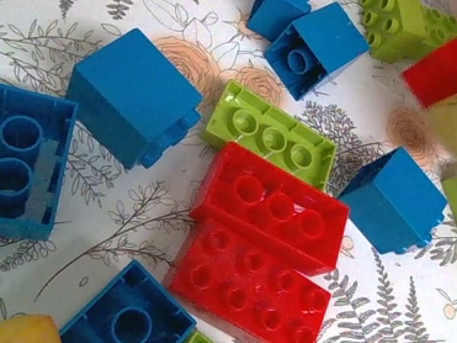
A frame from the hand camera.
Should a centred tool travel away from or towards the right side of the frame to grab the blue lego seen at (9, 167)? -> Away from.
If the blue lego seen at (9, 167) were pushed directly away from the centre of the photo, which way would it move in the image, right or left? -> Left.
